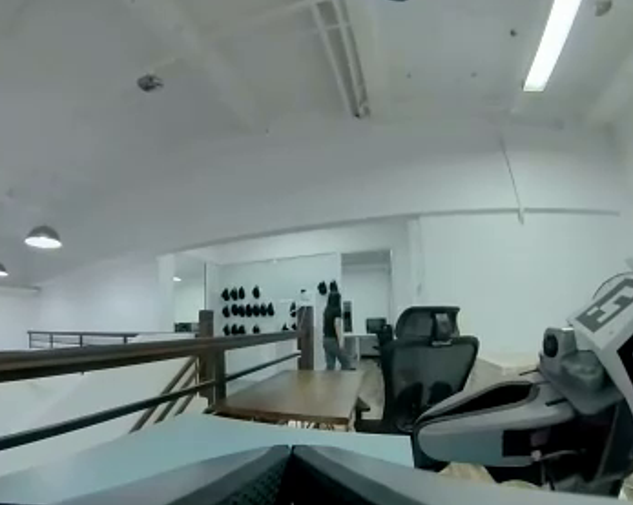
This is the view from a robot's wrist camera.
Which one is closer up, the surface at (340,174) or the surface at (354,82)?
The surface at (354,82)
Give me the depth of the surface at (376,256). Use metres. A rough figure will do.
About 4.9 m
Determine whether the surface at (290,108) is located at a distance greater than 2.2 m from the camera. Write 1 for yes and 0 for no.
1
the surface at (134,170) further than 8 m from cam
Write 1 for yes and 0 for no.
0
